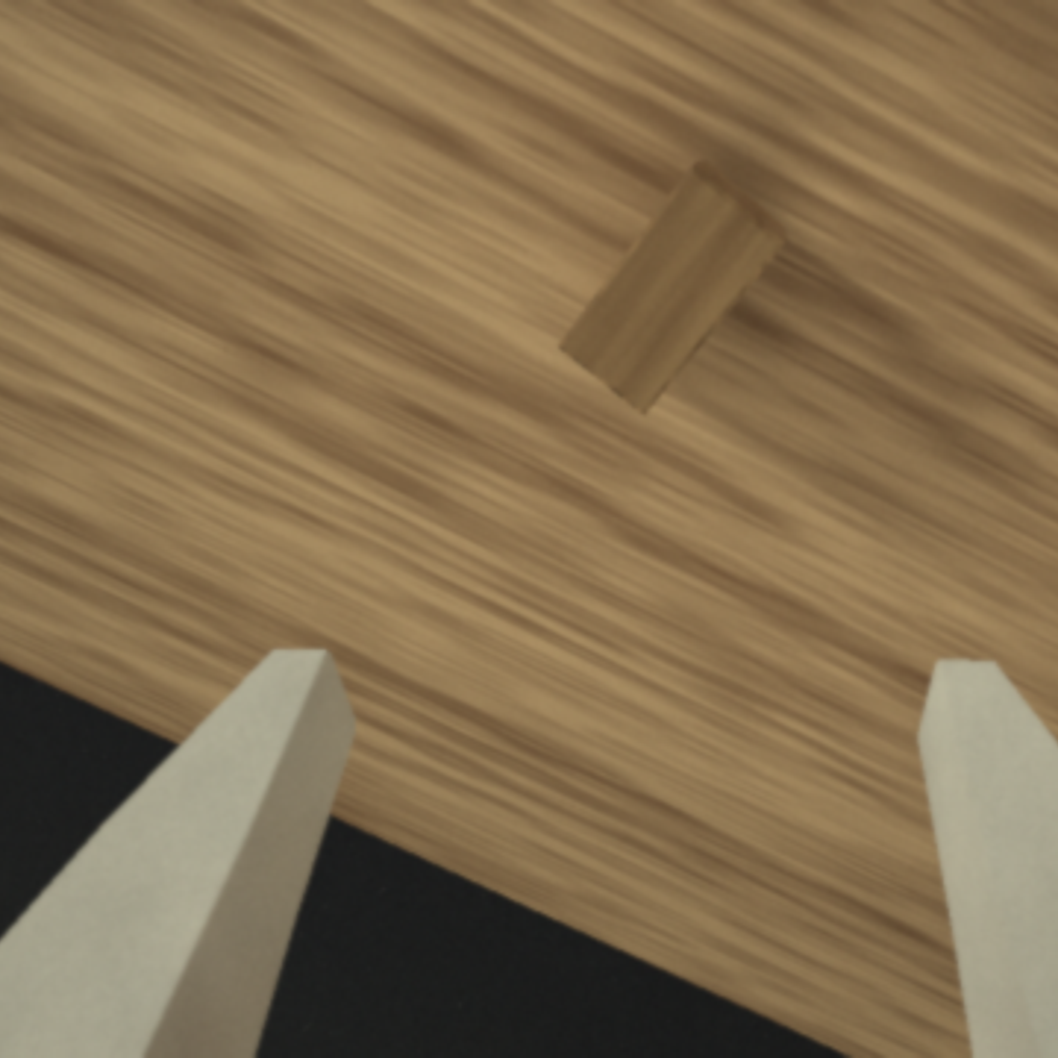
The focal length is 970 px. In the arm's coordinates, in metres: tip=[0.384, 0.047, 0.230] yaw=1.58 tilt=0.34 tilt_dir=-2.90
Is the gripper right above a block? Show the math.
Block: pixel (674, 286)
Spot straight below the gripper: (714, 405)
Offset right in the picture ≈ -0.007 m
Offset up in the picture ≈ 0.039 m
Picture right, in the arm's axes = (cos(yaw), sin(yaw)) = (cos(1.58), sin(1.58)) = (-0.009, 1.000)
Picture up, in the arm's axes = (-sin(yaw), cos(yaw)) = (-1.000, -0.009)
Move = offset right × picture right + offset up × picture up = -0.007 × (-0.009, 1.000) + 0.039 × (-1.000, -0.009) = (-0.039, -0.007) m
Goal = tip + move = (0.384, 0.047) + (-0.039, -0.007) = (0.345, 0.040) m
Distance to move = √((-0.039)² + (-0.007)²) = 0.040 m
Lined up (within 0.02 m)? 0.040 ≥ 0.02, so no
